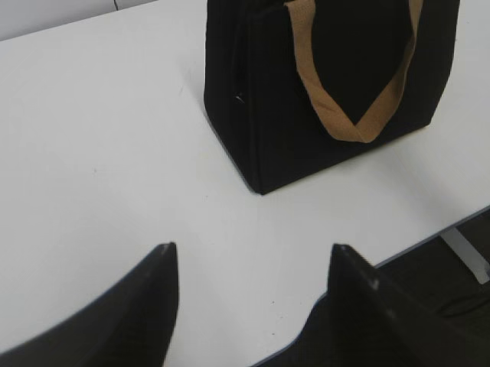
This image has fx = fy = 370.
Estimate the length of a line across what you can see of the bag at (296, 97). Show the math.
Actual size ≈ 29.0 cm
Edge pixels: (204, 97), (440, 97)
Apparent size = 440 − 204 = 236 px
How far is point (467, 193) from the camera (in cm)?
43.7
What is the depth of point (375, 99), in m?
0.40
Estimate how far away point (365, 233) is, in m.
0.41
